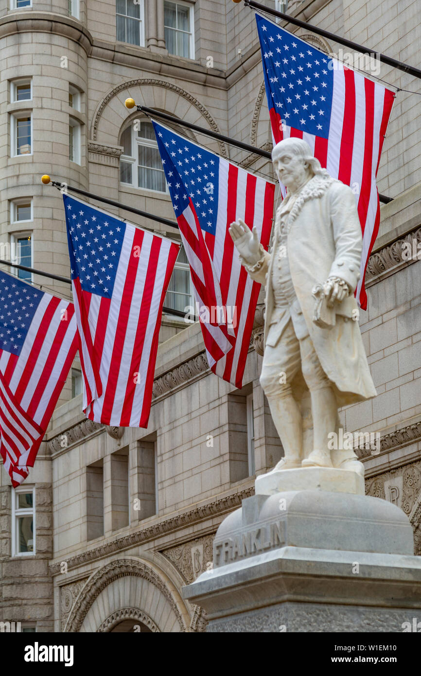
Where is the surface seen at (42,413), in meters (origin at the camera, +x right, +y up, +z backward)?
(-3.44, -1.54, -23.92)

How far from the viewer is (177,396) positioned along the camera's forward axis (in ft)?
89.3

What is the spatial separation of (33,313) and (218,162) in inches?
274

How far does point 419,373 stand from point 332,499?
32.9ft

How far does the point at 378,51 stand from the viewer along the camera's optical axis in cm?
2758

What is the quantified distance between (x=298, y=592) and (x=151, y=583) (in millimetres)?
18814

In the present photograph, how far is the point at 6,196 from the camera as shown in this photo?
3488cm

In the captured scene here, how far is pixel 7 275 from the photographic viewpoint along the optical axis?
25281 millimetres

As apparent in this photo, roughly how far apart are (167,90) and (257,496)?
31.4m

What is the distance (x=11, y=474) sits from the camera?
2438 cm

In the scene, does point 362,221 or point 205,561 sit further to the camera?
point 205,561

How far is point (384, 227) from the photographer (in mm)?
20094

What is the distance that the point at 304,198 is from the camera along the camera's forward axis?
9883 mm

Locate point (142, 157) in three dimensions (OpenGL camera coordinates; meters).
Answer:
(-2.27, 6.00, -38.88)

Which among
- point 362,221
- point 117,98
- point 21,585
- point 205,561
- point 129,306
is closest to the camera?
point 362,221

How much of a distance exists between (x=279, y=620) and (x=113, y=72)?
31.7m

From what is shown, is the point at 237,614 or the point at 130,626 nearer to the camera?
the point at 237,614

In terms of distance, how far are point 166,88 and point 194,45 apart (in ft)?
9.05

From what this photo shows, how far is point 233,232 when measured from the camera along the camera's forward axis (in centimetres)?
1027

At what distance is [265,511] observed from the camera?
9109 millimetres

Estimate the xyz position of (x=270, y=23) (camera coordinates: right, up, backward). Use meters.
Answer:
(0.93, 4.89, -18.22)

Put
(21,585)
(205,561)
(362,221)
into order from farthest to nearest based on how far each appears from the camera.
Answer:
(21,585) > (205,561) > (362,221)
